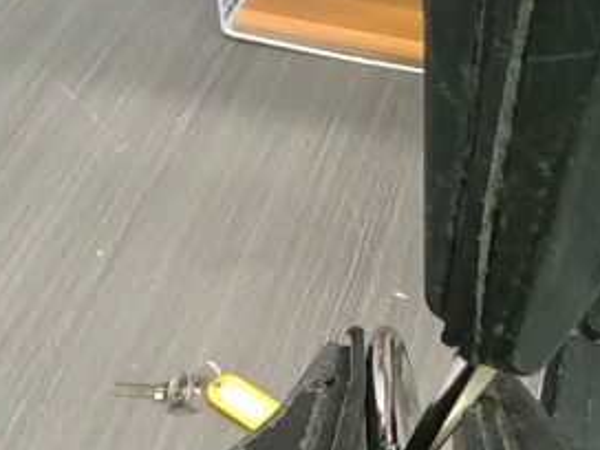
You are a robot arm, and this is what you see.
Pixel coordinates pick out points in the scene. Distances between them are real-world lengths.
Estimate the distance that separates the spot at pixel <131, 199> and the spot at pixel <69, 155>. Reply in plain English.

The vector from the spot at pixel <131, 199> to the spot at pixel <69, 155> has a length of 6.5 cm.

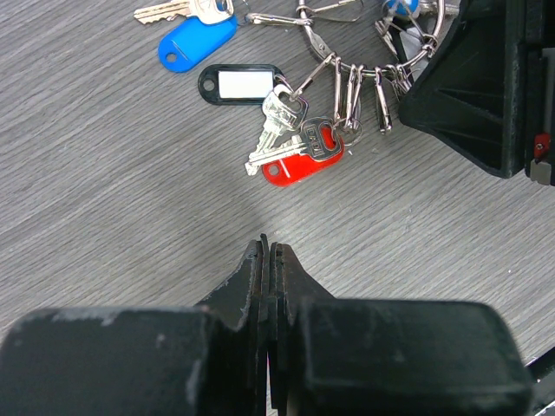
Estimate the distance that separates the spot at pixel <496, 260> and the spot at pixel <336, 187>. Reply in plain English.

The vector from the spot at pixel <496, 260> to the spot at pixel <336, 187> has a length of 11.0 cm.

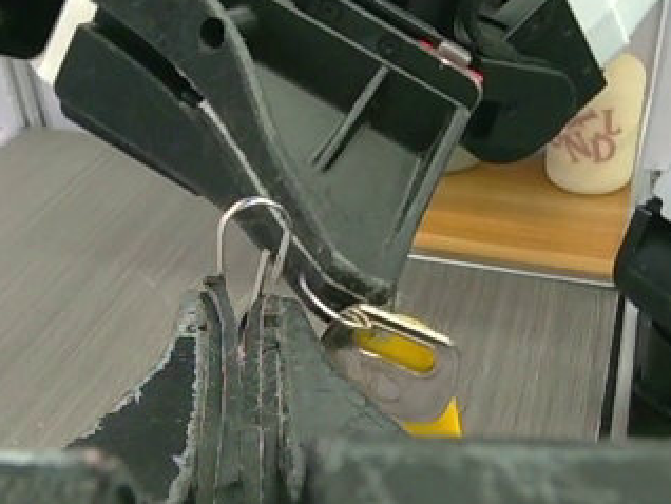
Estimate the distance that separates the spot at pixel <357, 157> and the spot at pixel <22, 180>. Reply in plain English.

The vector from the spot at pixel <357, 157> to the spot at pixel <22, 180> has a length of 79.2 cm.

